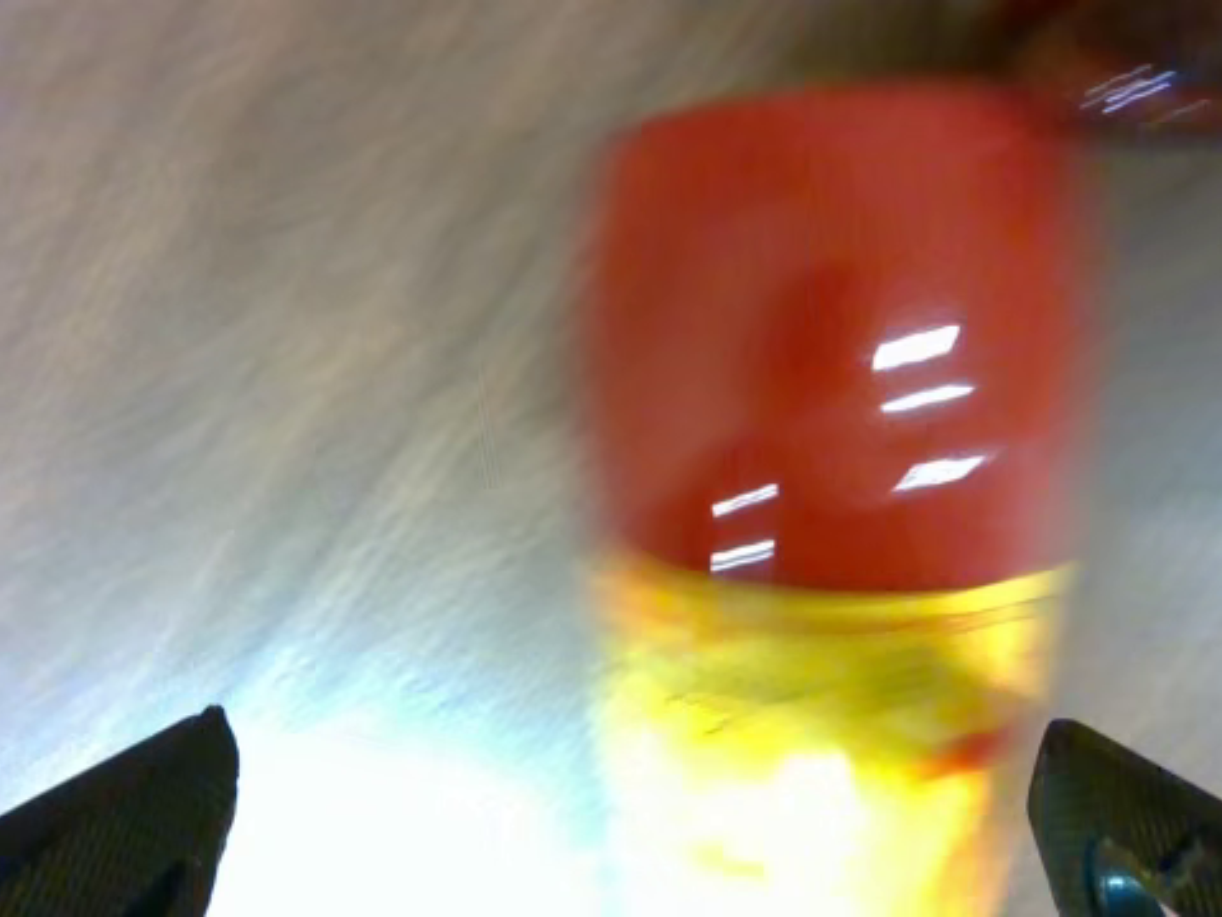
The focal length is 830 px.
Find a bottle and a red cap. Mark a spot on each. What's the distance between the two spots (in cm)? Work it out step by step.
Bottle: pixel (762, 194), depth: about 12.2 cm
Red cap: pixel (915, 202), depth: about 11.9 cm
Offset in the image plane: about 2.2 cm
Depth offset = 12.2 - 11.9 = 0.3 cm
Straight-line distance = sqrt(offset in the image plane^2 + depth offset^2) = sqrt(2.2^2 + 0.3^2) = 2.2 cm
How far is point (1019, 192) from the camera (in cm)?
12.0
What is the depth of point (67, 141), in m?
0.149
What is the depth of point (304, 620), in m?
0.153
